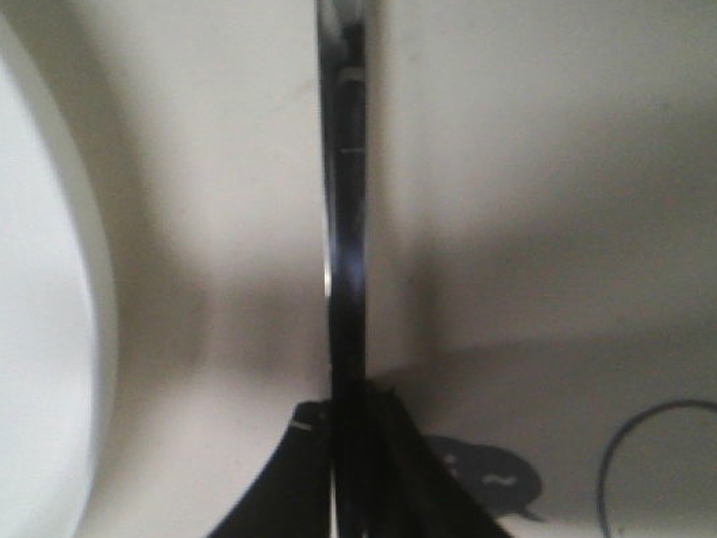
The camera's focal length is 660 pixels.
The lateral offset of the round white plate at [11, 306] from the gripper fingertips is 6.8 cm left.
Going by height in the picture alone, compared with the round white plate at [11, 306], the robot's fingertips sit lower.
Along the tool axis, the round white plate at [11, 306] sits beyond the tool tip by 2.4 cm.
